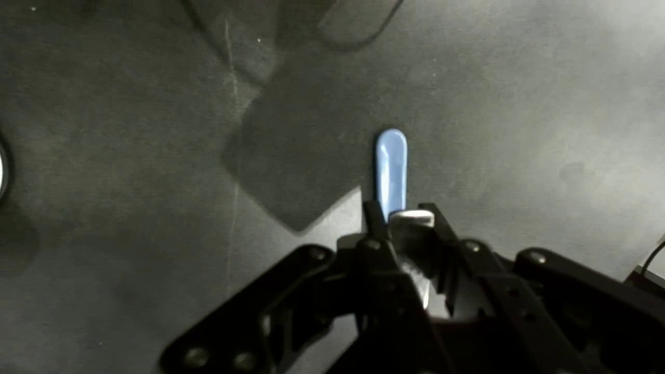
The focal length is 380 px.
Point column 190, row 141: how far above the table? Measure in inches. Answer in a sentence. Relative to the table, the height of point column 190, row 141 is 0.0 inches.
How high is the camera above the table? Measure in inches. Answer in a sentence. The camera is 9.0 inches above the table.
